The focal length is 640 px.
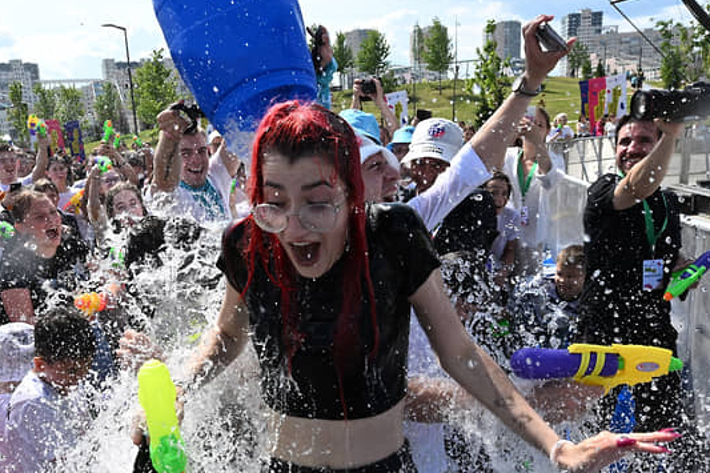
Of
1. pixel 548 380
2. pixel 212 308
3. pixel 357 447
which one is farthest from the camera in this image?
pixel 212 308

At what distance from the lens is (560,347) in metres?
3.94

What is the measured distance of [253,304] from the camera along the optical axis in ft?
6.28

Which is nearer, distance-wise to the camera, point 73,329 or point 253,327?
point 253,327

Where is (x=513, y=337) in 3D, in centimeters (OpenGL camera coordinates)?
(91, -59, -377)

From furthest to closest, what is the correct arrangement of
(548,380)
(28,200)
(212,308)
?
(28,200) → (212,308) → (548,380)

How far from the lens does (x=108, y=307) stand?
12.3 ft

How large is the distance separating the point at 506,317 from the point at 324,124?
2.52 m

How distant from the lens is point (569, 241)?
692 centimetres

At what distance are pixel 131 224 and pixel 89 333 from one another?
187 centimetres

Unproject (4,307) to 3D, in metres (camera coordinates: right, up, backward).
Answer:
(-2.39, -0.48, -4.11)

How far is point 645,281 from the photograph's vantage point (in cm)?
362

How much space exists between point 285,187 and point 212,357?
2.31 ft

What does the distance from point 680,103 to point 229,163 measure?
2.66 meters

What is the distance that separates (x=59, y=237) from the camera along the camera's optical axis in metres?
4.36

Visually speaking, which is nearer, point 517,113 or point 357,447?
point 357,447

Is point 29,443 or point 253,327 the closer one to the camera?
point 253,327

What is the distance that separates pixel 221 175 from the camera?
175 inches

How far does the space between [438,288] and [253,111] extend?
3.93ft

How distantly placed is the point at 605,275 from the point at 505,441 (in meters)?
1.34

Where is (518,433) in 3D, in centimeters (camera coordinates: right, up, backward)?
(48, -58, -190)

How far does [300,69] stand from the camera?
273 cm

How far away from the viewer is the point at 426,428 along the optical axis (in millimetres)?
2549
